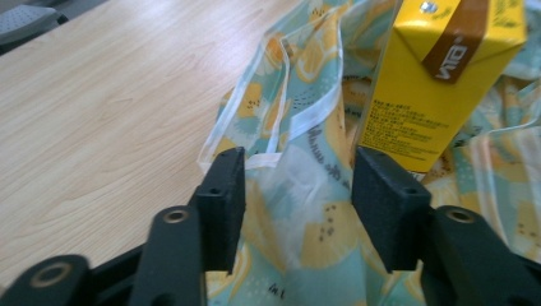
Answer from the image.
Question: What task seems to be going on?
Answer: The gripper seems to be handling the patterned bag, perhaps to pack or unpack the yellow carton.

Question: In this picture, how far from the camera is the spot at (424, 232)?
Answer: 7.0 centimetres

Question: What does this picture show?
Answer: A black two-fingered gripper is over a light blue bag with a yellow fruit pattern, next to a yellow and brown drink carton on a light wooden table.

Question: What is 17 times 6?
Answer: 17 times 6 is 102.

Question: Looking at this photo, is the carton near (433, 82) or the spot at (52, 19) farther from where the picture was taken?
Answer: the spot at (52, 19)

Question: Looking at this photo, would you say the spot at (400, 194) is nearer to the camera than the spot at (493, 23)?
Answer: yes

